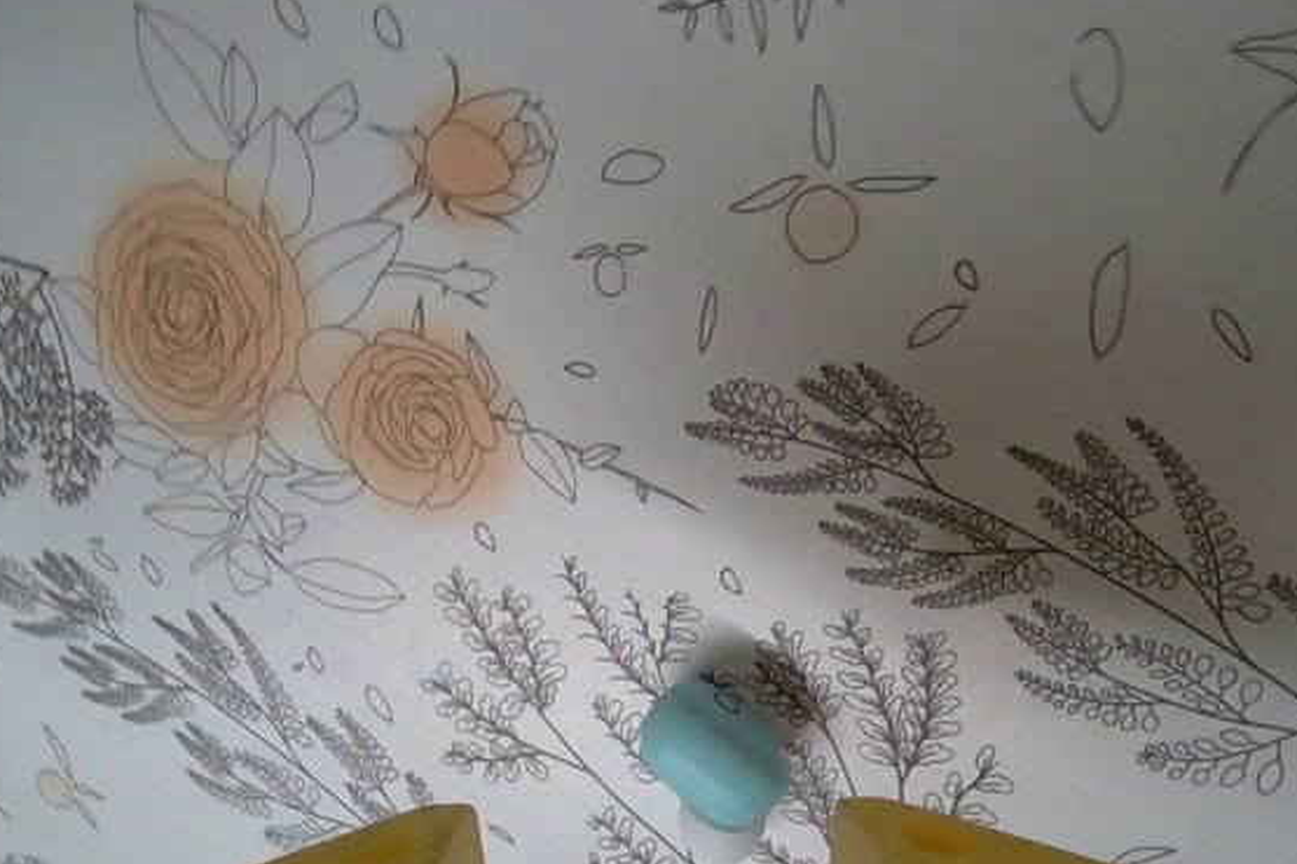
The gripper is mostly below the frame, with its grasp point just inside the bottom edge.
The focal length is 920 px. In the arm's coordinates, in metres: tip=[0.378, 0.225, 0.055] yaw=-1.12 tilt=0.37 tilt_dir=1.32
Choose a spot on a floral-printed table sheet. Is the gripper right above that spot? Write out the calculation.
Floral-printed table sheet: at (438, 345)
Where the gripper would land: (727, 698)
Error right in the picture ≈ -0.043 m
Error up in the picture ≈ 0.049 m
Picture right, in the arm's axes = (cos(yaw), sin(yaw)) = (cos(-1.12), sin(-1.12)) = (0.436, -0.900)
Picture up, in the arm's axes = (-sin(yaw), cos(yaw)) = (0.900, 0.436)
Move = error right × picture right + error up × picture up = -0.043 × (0.436, -0.900) + 0.049 × (0.900, 0.436) = (0.025, 0.060) m
New position = tip + move = (0.378, 0.225) + (0.025, 0.060) = (0.403, 0.285) m
Distance to move = √(0.025² + 0.060²) = 0.065 m
Lined up (within 0.02 m)? 0.065 ≥ 0.02, so no
